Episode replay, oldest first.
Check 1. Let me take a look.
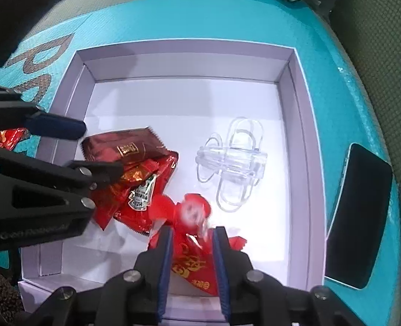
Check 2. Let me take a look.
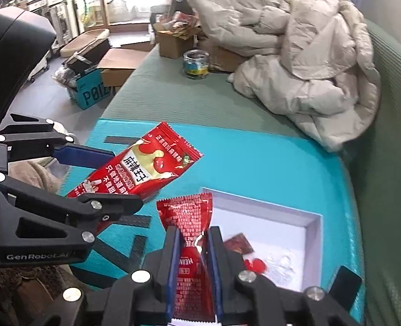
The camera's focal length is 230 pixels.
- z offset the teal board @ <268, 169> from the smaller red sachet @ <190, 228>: 34.9 cm
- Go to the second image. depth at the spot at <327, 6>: 45.8 cm
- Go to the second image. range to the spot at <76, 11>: 183.6 cm
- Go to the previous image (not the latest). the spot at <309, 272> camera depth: 13.2 cm
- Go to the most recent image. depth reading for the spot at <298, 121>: 54.6 cm
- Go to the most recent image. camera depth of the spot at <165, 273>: 7.7 cm
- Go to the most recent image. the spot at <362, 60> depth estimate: 37.3 cm
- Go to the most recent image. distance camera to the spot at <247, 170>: 46.4 cm
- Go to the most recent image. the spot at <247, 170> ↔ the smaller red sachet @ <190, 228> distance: 36.0 cm
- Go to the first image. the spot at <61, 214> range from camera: 8.6 cm
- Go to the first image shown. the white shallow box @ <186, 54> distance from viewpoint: 19.8 cm
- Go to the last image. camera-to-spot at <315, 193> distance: 43.3 cm
